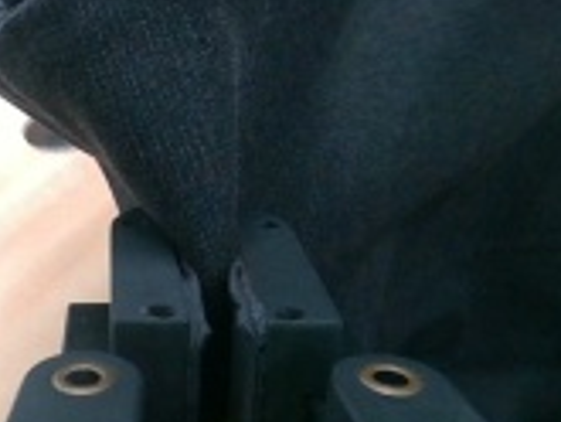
### the spot at (290, 35) vs the spot at (134, 52), which is further away
The spot at (290, 35).

### Looking at this photo, what's the depth of the spot at (477, 42)?
16.3 cm.

### How far into the scene is the spot at (127, 25), counting from the camera?
9.8 cm.

### Which sits further from the lens, the spot at (341, 420) or the spot at (450, 39)?
The spot at (450, 39).

